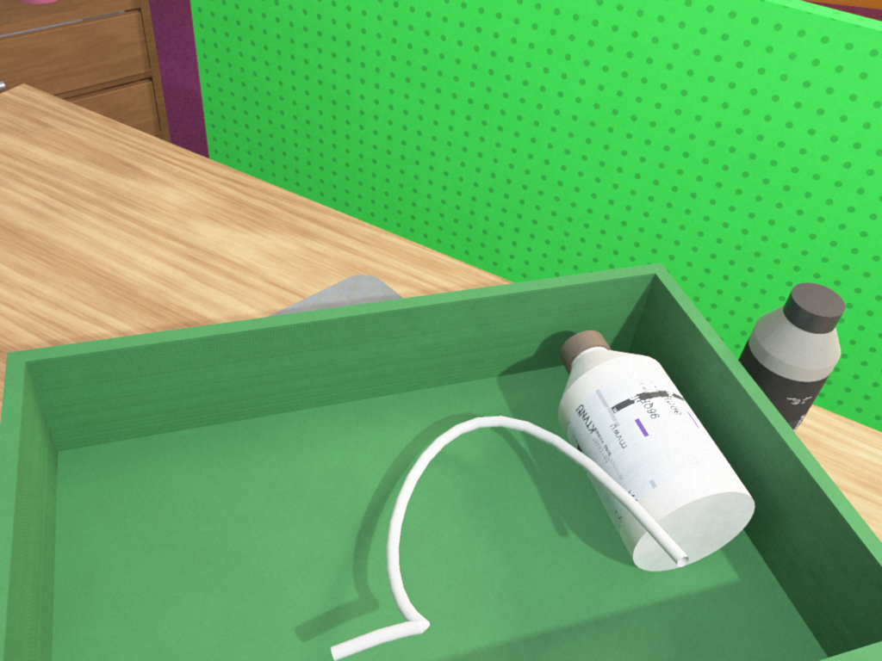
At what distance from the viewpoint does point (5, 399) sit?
0.392 m

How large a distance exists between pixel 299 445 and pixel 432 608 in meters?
0.127

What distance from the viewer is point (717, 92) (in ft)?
2.294

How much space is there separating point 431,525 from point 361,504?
0.041 m

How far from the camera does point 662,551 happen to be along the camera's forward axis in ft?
1.374

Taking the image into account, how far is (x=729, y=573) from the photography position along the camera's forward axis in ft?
1.440

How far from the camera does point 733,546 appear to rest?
452 millimetres

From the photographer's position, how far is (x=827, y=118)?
0.668 meters

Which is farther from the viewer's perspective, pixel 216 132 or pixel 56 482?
pixel 216 132

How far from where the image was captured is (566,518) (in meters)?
0.456

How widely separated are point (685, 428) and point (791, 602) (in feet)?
0.360

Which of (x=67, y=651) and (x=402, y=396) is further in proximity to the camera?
(x=402, y=396)

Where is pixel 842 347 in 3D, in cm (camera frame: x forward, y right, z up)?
(78.0, 38.5, -1.6)

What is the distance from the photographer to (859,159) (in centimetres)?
67.4

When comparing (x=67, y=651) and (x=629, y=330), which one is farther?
(x=629, y=330)

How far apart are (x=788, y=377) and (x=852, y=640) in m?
0.146

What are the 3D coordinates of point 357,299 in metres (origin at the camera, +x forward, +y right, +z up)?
(0.581, -0.060, 0.022)
